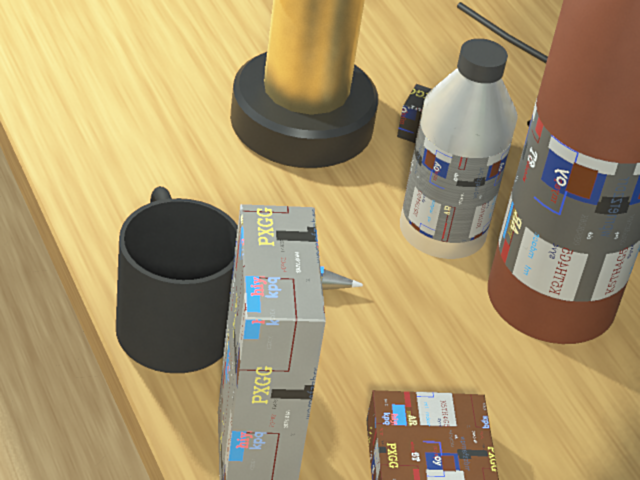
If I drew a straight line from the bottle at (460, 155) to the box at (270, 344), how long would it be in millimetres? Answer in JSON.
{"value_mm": 271}
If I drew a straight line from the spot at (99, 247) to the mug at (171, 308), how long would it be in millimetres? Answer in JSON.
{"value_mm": 131}
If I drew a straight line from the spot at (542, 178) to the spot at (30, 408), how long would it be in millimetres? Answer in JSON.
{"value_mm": 911}
